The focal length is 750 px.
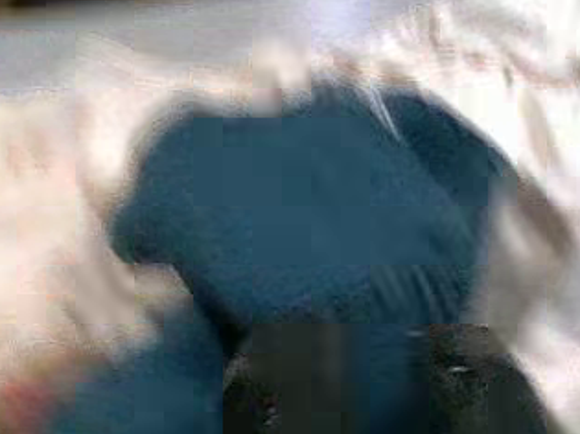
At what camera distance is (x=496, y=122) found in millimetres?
349

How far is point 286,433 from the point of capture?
0.07 metres

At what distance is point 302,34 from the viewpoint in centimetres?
46.2

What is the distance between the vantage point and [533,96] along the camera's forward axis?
364 millimetres

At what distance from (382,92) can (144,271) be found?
11.2 cm

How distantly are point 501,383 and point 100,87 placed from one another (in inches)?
14.44

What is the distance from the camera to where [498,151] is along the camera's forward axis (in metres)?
0.27

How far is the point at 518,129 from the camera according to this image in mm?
343

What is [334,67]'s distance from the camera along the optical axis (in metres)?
0.40

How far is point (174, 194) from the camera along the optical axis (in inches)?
7.63

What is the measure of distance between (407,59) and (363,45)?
0.03 metres

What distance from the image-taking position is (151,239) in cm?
19.0

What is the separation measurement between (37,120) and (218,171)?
0.627 feet

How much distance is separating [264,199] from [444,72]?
0.776 ft

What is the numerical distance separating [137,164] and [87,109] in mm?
181

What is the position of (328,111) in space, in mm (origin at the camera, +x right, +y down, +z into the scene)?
(12, -31, 228)

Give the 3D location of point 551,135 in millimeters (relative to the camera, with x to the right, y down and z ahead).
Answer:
(117, -36, 336)

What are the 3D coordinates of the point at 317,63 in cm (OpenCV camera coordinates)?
(1.5, -8.1, 40.6)
